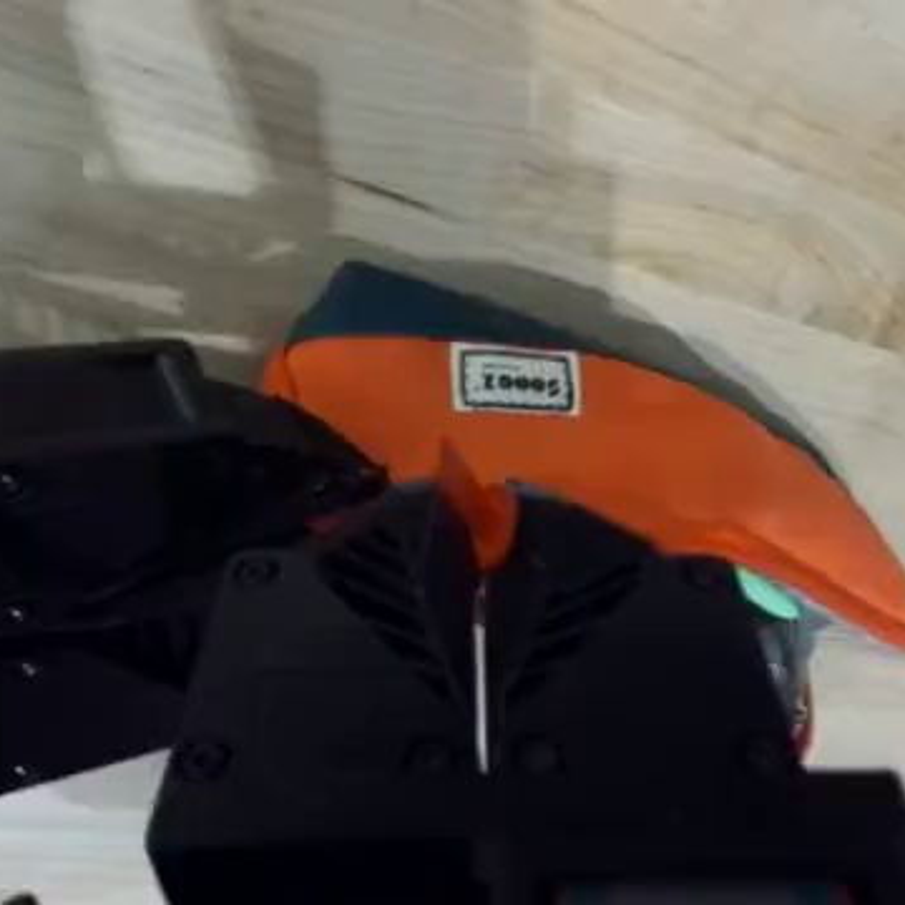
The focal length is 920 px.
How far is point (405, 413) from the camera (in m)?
0.242
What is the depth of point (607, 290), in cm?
29.7
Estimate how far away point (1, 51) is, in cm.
23.0
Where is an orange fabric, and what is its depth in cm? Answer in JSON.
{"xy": [662, 456], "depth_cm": 26.6}
